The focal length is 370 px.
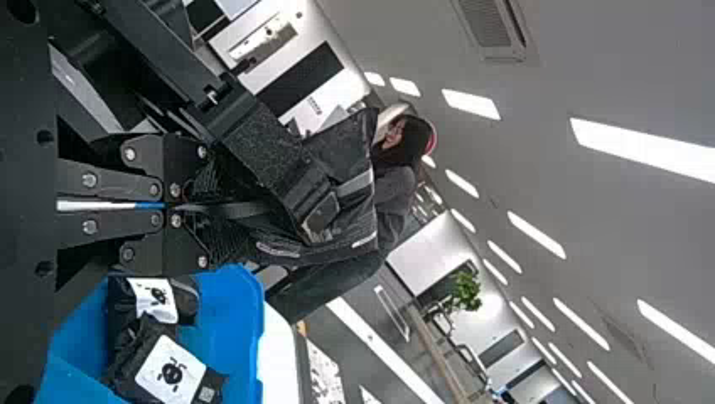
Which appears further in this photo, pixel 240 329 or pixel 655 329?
pixel 655 329

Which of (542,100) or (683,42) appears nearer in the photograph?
(683,42)

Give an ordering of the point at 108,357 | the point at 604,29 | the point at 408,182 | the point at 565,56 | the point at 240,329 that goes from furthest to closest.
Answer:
the point at 565,56 → the point at 604,29 → the point at 408,182 → the point at 240,329 → the point at 108,357

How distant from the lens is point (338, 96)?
740.0 cm

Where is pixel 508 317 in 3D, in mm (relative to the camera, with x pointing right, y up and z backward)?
(3184, -2556, -7957)

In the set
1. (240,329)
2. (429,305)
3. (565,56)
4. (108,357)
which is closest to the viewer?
(108,357)

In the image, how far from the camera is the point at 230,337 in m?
0.535

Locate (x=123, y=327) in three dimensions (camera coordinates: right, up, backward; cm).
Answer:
(-27.4, -14.6, -41.6)

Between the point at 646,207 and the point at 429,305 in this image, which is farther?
the point at 429,305

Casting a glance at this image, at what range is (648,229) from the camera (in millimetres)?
2906

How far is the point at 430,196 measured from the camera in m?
8.059

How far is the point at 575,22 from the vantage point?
2310mm

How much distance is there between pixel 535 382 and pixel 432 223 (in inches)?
157.36

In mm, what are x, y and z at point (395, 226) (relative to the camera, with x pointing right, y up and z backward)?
(163, -128, -1818)

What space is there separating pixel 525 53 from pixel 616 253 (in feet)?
7.025

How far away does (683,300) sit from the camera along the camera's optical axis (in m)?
3.055

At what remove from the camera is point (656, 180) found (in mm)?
2542

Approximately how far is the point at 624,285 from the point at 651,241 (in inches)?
39.51

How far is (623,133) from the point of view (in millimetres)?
2467

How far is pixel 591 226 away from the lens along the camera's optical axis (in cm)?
361.4

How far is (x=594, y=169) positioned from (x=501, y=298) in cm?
561.7

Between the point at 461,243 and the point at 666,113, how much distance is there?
6.105 metres

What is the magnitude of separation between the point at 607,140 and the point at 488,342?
6424 millimetres
